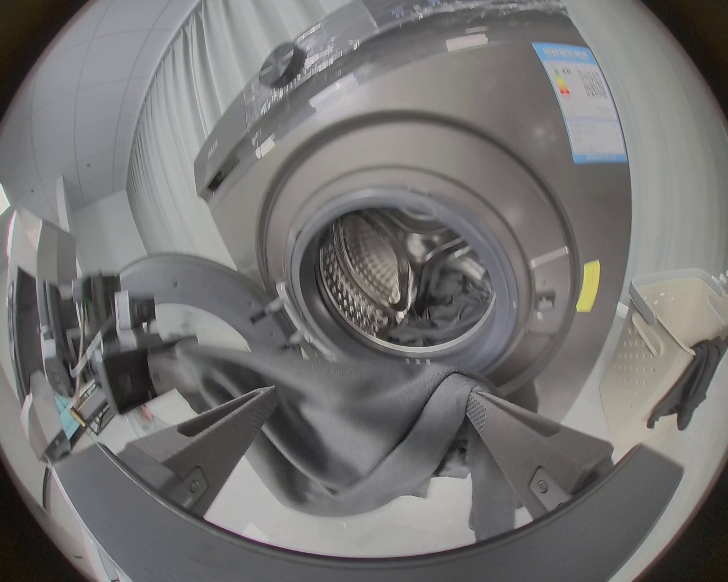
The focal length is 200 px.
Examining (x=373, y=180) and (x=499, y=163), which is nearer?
(x=499, y=163)

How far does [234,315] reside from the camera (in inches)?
11.31

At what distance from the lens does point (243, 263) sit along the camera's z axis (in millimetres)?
339

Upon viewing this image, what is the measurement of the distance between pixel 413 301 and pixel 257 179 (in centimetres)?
49.3

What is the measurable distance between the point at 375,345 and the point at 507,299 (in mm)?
276

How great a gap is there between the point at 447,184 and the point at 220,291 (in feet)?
1.117

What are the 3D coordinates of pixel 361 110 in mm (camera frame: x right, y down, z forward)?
(-3, -166, 140)

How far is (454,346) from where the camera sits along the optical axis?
32.4 centimetres

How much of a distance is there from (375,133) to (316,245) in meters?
0.180

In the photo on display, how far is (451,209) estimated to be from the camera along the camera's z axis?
16.4 cm

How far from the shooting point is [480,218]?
0.525 feet

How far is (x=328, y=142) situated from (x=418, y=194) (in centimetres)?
11.2

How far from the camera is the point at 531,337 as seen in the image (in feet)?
0.620

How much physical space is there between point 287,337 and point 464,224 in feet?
1.067

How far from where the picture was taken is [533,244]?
0.487 ft

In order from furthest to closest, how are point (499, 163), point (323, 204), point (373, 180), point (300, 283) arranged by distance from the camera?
1. point (300, 283)
2. point (323, 204)
3. point (373, 180)
4. point (499, 163)

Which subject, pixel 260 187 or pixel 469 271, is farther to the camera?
pixel 469 271

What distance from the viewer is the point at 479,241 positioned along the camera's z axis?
166 millimetres

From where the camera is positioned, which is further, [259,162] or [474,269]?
[474,269]

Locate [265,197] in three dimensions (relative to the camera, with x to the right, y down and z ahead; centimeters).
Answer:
(-13.7, -13.0, 23.9)

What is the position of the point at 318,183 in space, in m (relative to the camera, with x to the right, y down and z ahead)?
(-0.054, -0.127, 0.211)

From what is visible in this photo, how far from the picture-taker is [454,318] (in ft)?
1.581

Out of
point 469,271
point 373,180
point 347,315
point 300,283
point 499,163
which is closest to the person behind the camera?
point 499,163
